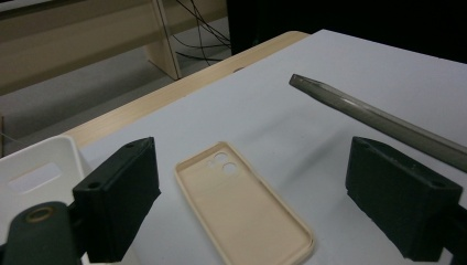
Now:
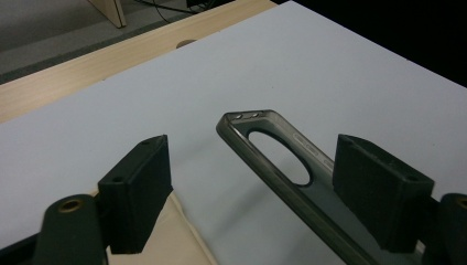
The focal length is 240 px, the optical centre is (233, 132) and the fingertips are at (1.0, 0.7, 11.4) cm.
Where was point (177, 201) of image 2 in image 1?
[248, 164]
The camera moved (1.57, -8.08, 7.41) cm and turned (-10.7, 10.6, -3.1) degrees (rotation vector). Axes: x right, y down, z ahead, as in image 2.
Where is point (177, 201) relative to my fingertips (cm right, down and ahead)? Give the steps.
In image 1: (248, 164)
Lens distortion: small
Corrected for the turn = (248, 164) rotated by (10.7, -10.6, 3.1) degrees = (203, 118)
Parallax in y = 118 − 201 = -83 px
Pixels from centre = 118 − 132 = -14 px
Depth = (focal length × move down − pixels from centre × move ahead) / parallax = (240 × (-8.08) − (-14) × 7.41) / (-83) = (-1939.2 − (-103.74)) / (-83) = -1835.46 / (-83) = 22.1 cm
Right of the camera = (x − centre x) × depth / focal length = (177 − 233) × 22.1 / 240 = -5.2 cm
Down from the camera = (y − centre y) × depth / focal length = (201 − 132) × 22.1 / 240 = 6.4 cm
Offset = (right, down, depth) − fingertips = (-5.2, 6.4, 22.1) − (1.0, 0.7, 11.4) = (-6.2, 5.7, 10.7) cm
Would closing now pinch that exact spot? no
